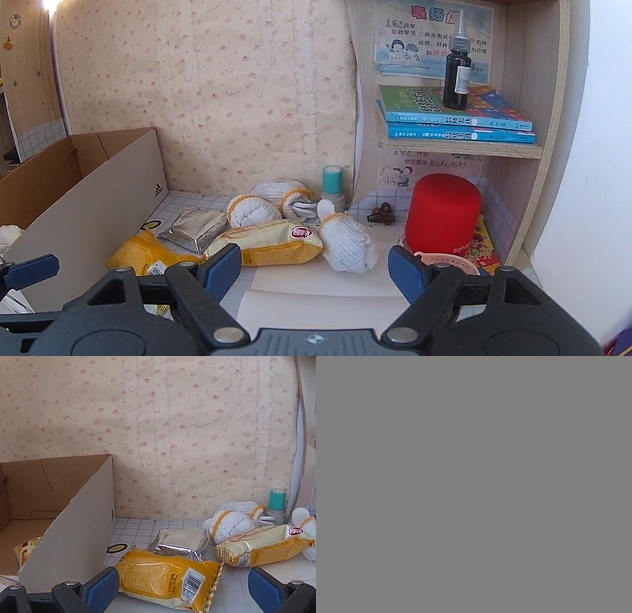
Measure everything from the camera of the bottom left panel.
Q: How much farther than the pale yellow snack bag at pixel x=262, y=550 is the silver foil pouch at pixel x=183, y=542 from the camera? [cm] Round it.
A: It's 5 cm farther away.
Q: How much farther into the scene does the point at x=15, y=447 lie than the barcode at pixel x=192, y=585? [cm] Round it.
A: About 22 cm.
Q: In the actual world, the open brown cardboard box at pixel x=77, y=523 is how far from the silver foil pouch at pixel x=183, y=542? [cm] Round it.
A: Roughly 15 cm.
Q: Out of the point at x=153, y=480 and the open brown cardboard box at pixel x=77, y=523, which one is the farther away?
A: It's the point at x=153, y=480.
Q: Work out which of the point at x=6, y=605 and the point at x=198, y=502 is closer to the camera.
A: That's the point at x=6, y=605.
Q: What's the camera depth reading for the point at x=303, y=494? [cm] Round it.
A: It's 38 cm away.
